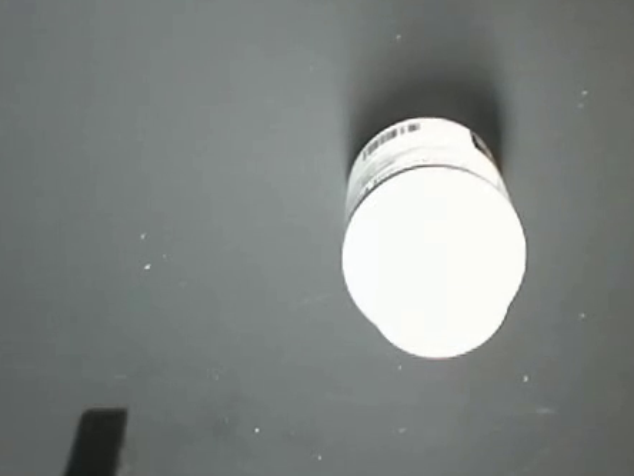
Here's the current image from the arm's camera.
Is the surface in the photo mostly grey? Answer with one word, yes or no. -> Yes
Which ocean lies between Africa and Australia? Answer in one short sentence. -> The Indian Ocean lies between Africa and Australia.
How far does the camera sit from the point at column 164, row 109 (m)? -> roughly 0.402 metres
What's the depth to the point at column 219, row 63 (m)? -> roughly 0.395 metres
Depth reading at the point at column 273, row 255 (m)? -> roughly 0.422 metres
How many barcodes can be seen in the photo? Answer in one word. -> One
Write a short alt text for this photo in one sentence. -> A brightly lit white container with a printed label, seen from above on a speckled surface.
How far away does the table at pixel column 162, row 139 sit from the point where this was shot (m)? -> roughly 0.406 metres
